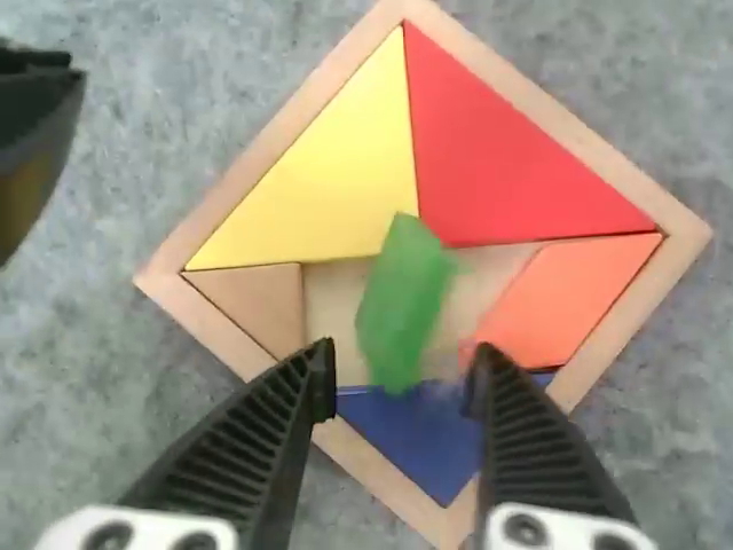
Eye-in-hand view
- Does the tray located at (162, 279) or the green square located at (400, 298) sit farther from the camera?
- the tray
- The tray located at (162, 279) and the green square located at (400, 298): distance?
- 7.2 cm
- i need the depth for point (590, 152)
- 15.2 cm
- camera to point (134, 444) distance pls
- 15.5 cm
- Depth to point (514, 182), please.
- 15.0 cm
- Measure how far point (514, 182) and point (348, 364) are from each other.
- 7.2 cm
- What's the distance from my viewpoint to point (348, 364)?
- 15.3 cm
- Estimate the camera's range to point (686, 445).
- 15.4 cm
